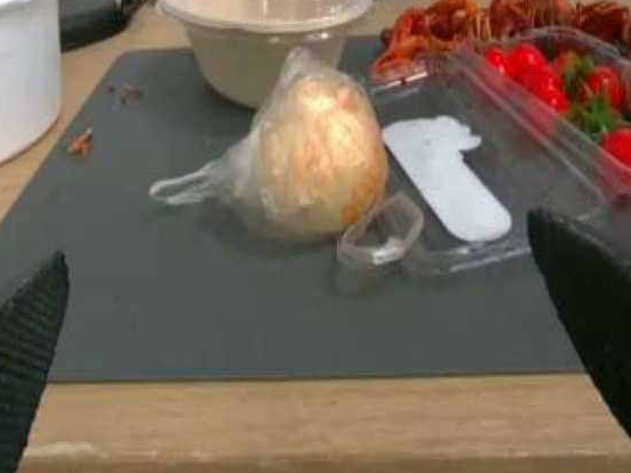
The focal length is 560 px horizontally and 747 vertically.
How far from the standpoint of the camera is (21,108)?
0.381 meters

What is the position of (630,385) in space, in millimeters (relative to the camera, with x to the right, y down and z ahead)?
(49, 17, 94)

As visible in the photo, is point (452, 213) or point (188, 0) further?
point (188, 0)

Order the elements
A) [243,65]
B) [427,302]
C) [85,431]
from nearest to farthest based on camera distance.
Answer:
[85,431], [427,302], [243,65]

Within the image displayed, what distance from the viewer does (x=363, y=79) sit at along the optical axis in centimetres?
43.7

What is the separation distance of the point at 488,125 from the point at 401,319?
165mm

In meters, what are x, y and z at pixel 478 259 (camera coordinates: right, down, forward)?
(0.076, 0.008, 0.274)

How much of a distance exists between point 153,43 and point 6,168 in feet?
0.814

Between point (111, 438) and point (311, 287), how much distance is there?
10.7 centimetres

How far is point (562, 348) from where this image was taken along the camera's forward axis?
240mm

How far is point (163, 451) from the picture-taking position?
0.671ft

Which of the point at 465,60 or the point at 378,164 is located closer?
the point at 378,164

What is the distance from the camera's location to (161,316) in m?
0.258

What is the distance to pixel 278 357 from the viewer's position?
238mm

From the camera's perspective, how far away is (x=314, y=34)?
1.198 feet

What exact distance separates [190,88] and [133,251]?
21.0 cm

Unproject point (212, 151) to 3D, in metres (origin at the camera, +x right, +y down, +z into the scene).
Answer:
(-0.073, -0.045, 0.385)

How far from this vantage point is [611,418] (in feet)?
0.699

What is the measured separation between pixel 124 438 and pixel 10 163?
0.826 ft

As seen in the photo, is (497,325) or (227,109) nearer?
(497,325)

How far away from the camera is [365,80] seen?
0.437 metres

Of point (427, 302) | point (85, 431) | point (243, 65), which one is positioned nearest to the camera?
point (85, 431)

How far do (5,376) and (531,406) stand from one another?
18.7 centimetres
